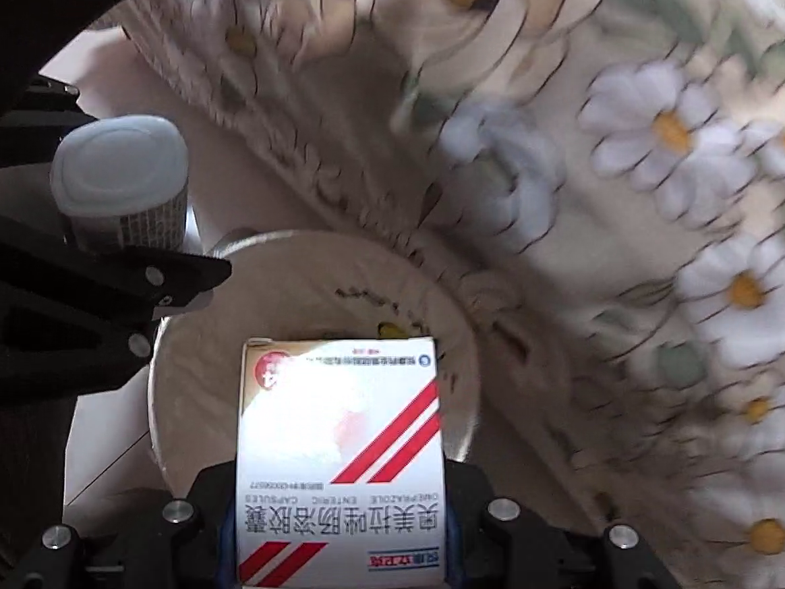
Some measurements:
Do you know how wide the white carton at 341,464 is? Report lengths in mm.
43 mm

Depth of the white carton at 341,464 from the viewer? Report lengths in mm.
81 mm

